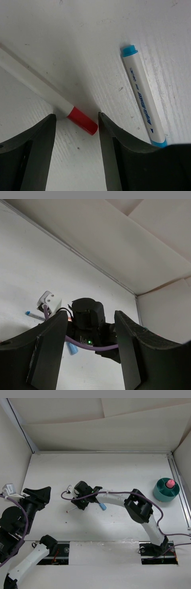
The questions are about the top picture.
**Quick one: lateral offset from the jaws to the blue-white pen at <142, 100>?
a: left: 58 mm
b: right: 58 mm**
b

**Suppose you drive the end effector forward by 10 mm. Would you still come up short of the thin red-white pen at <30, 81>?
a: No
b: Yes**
b

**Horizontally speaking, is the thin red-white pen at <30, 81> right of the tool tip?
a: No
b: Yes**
a

